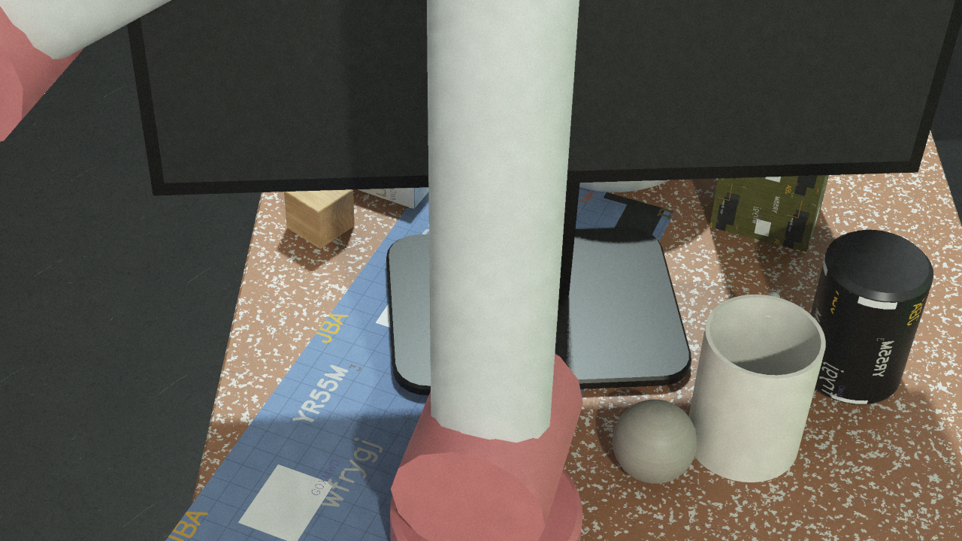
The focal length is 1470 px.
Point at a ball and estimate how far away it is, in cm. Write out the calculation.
Position in the image: (654, 441)
Endpoints: (617, 422), (692, 460)
Size in the image = sqrt((692 - 617)**2 + (460 - 422)**2) = 84 px
True size ~ 5.5 cm
Depth = focal length * true size / size in the image = 1470 * 5.5 / 84 = 96.2 cm
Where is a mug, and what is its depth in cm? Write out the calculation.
Position in the image: (749, 404)
Endpoints: (728, 478), (776, 293)
Size in the image = sqrt((776 - 728)**2 + (478 - 293)**2) = 191 px
True size ~ 13.0 cm
Depth = focal length * true size / size in the image = 1470 * 13.0 / 191 = 100.1 cm
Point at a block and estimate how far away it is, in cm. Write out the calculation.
Position in the image: (319, 214)
Endpoints: (286, 220), (353, 218)
Size in the image = sqrt((353 - 286)**2 + (220 - 218)**2) = 67 px
True size ~ 5.3 cm
Depth = focal length * true size / size in the image = 1470 * 5.3 / 67 = 116.3 cm
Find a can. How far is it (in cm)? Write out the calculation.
Position in the image: (869, 313)
Endpoints: (840, 401), (889, 232)
Size in the image = sqrt((889 - 840)**2 + (401 - 232)**2) = 176 px
True size ~ 12.6 cm
Depth = focal length * true size / size in the image = 1470 * 12.6 / 176 = 105.2 cm
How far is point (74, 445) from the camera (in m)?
2.176
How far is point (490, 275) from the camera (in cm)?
76.2
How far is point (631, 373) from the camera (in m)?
1.068
